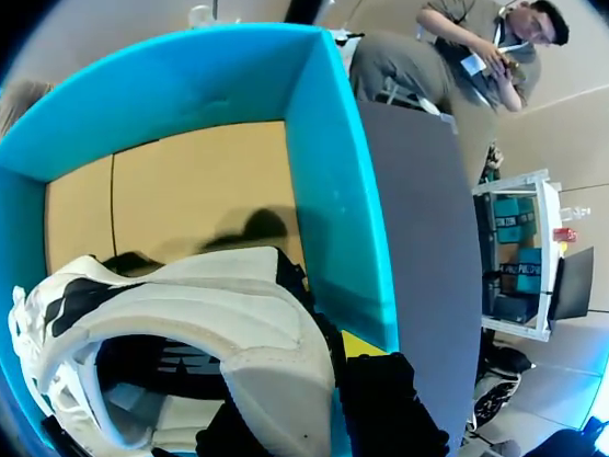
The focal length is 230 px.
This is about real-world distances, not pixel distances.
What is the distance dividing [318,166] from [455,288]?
0.295 meters

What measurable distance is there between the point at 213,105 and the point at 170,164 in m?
0.077

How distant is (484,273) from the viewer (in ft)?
3.179

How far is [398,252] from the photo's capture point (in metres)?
0.275

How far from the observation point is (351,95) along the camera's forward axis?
11.6 centimetres

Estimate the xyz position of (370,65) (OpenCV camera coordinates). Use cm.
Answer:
(22.5, -60.8, 66.8)

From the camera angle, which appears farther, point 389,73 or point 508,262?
point 508,262

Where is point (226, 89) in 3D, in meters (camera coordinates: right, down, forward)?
(-0.071, -0.124, 0.170)

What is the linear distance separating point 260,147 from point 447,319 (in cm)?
35.7

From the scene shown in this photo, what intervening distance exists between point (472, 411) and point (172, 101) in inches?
59.86

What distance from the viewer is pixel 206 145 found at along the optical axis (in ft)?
0.731

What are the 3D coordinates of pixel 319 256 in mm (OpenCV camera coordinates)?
(13, 24, 196)

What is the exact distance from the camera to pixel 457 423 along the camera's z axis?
287 millimetres

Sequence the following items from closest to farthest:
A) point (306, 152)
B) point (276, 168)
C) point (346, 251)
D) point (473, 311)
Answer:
point (346, 251) < point (306, 152) < point (276, 168) < point (473, 311)

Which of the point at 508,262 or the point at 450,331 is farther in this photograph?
the point at 508,262

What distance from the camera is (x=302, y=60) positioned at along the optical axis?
5.86 inches

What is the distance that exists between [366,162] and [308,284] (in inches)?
6.30

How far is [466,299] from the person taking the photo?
303mm

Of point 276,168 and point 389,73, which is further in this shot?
point 389,73

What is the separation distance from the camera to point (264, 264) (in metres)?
0.115

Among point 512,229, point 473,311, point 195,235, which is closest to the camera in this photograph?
point 195,235

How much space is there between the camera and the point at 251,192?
23.2cm
